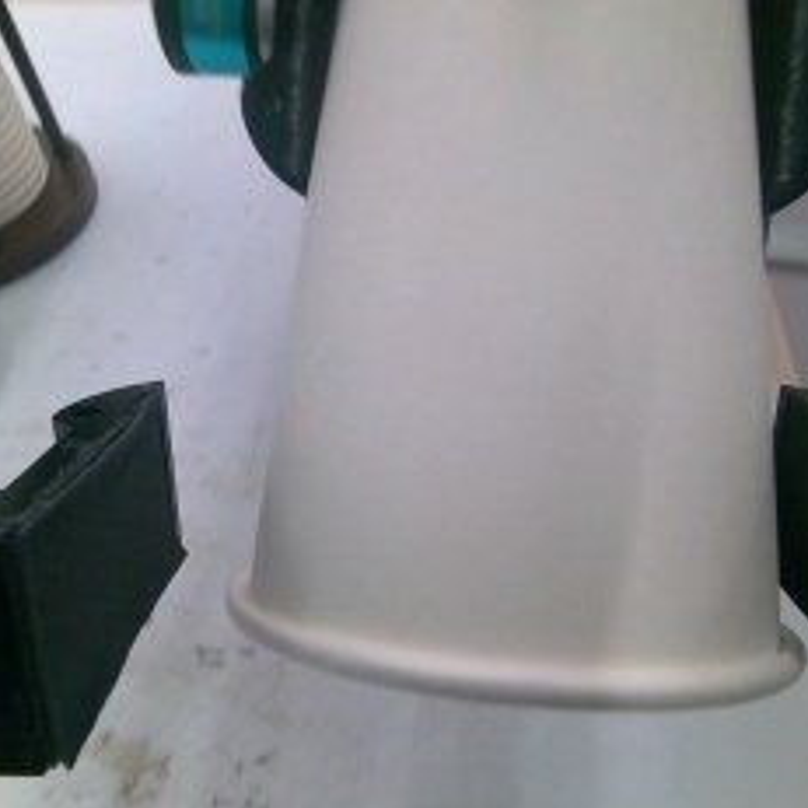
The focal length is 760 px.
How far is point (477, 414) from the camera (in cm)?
7.1
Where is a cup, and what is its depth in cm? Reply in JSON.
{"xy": [533, 351], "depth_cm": 7.2}
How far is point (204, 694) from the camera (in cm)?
19.5
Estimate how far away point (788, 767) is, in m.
0.177
